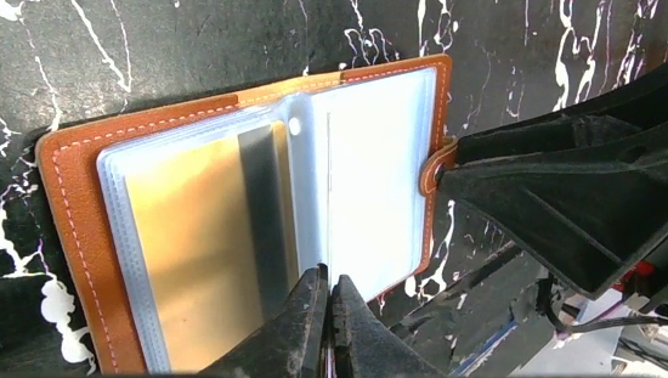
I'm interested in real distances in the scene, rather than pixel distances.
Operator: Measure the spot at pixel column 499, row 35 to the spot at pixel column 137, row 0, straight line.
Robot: around 18.9 cm
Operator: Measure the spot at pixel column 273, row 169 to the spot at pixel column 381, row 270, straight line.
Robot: around 8.3 cm
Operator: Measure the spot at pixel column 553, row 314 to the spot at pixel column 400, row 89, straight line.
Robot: around 31.2 cm
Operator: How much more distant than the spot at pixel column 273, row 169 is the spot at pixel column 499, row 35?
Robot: around 9.0 cm
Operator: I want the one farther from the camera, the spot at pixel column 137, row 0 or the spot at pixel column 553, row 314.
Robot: the spot at pixel column 553, row 314
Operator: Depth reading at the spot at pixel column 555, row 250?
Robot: around 22.1 cm
